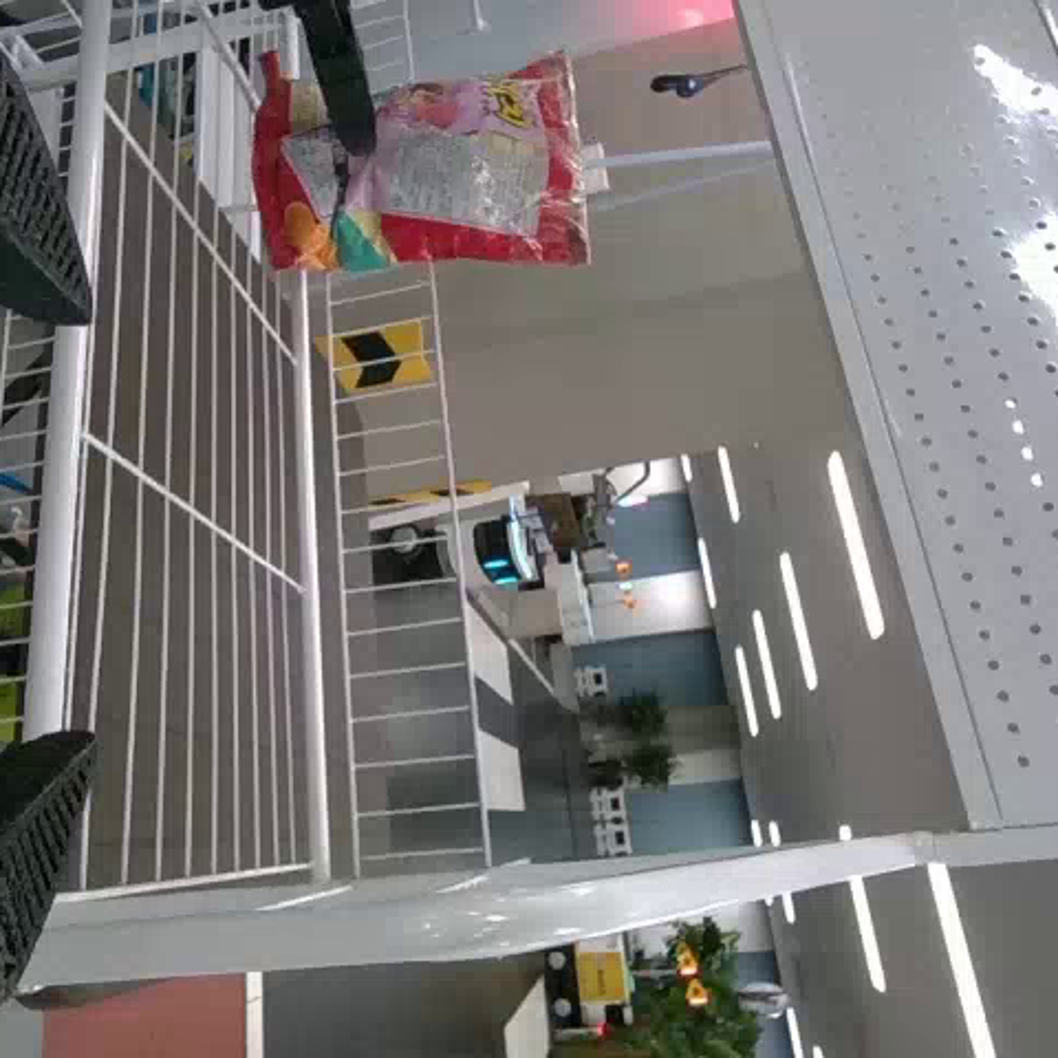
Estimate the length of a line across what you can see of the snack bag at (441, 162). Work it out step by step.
Actual size: about 21.0 cm
Endpoints: (254, 162), (580, 162)
Apparent size = 580 - 254 = 326 px
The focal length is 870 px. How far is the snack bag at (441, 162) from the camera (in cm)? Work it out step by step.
Distance = focal length * actual size / apparent size = 870 * 21.0 / 326 = 56.0 cm
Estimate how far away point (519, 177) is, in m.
0.542
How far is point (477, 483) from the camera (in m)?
2.461
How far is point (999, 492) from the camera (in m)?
0.477
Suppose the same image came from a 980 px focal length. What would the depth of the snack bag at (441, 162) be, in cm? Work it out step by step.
Distance = focal length * actual size / apparent size = 980 * 21.0 / 326 = 63.1 cm
